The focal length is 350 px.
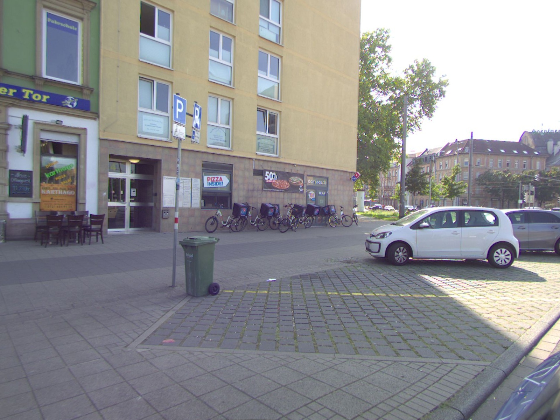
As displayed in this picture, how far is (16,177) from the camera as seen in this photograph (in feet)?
32.7

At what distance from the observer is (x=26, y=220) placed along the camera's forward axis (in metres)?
10.1

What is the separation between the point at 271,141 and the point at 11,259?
484 inches

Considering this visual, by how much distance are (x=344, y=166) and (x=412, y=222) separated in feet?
41.4

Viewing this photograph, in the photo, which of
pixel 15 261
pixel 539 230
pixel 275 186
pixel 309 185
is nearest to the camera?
pixel 15 261

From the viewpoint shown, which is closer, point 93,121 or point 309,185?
point 93,121

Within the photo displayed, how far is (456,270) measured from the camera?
26.8 feet

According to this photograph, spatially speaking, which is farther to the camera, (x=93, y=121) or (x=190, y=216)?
(x=190, y=216)

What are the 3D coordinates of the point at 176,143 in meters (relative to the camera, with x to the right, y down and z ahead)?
(-4.09, -2.54, 13.47)

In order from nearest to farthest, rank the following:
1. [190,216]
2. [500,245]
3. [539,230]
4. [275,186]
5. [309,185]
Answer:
1. [500,245]
2. [539,230]
3. [190,216]
4. [275,186]
5. [309,185]

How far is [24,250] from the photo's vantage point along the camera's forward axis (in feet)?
27.5

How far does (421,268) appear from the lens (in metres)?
8.34

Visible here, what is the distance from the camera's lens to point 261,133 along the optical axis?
16831 millimetres

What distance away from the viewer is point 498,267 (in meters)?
8.63

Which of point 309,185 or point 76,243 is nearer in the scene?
point 76,243

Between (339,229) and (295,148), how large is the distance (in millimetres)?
4636

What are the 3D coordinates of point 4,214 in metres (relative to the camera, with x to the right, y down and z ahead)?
(-8.13, 0.11, 9.72)

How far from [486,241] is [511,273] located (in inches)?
47.0

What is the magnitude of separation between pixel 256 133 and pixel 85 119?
7.43 metres

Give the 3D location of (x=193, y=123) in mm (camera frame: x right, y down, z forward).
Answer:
(-1555, -1502, 6127)

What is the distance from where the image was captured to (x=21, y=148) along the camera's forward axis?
29.8 feet

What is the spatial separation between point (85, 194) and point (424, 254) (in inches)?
416

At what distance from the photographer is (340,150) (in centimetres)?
2104
